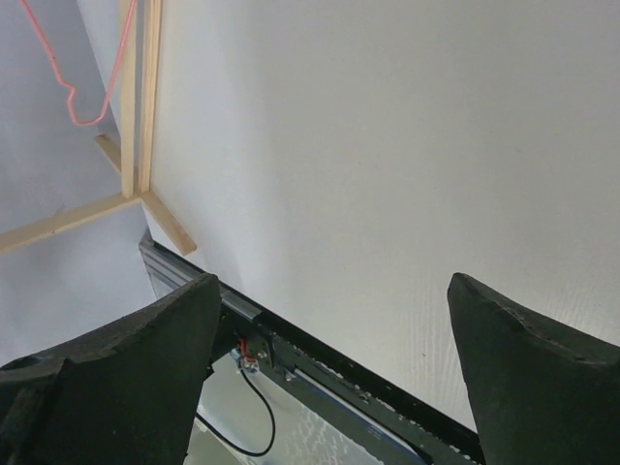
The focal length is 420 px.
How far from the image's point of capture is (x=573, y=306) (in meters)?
0.279

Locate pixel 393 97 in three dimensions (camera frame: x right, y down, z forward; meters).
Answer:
(0.064, -0.103, 0.314)

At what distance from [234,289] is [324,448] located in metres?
0.293

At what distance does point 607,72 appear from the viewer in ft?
0.695

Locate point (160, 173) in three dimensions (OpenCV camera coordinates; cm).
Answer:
(-23.2, -9.1, 66.7)

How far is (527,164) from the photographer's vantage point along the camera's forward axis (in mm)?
263

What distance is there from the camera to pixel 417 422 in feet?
1.537

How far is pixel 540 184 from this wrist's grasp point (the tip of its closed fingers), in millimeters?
187

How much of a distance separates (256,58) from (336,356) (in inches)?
14.33

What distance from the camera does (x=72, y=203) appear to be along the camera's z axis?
0.777m

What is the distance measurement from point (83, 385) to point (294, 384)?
0.605 metres

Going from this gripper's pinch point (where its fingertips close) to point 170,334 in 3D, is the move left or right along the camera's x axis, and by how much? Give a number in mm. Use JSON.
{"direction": "left", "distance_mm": 43}

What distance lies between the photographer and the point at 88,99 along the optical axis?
73.8 centimetres

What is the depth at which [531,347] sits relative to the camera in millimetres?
83

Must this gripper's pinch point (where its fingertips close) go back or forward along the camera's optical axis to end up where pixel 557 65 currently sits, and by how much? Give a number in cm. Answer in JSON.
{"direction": "forward", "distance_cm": 7.8}

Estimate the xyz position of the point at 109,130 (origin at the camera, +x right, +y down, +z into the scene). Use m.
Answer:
(-0.355, -0.182, 0.765)

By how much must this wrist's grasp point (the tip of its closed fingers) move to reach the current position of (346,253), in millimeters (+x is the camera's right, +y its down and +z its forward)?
(29, 4, 281)

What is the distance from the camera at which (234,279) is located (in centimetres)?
64.2

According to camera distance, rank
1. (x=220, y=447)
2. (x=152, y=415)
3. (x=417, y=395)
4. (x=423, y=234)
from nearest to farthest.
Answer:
(x=152, y=415) < (x=423, y=234) < (x=417, y=395) < (x=220, y=447)

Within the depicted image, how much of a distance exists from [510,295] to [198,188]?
43.9cm

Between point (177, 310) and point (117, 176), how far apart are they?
2.600 ft

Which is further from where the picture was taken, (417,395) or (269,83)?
(417,395)

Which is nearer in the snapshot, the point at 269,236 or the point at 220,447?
the point at 269,236

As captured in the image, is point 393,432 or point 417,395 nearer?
point 417,395

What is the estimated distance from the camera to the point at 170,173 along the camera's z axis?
0.645 meters

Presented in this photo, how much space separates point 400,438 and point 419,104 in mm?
403

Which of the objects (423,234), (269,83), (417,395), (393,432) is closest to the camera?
(423,234)
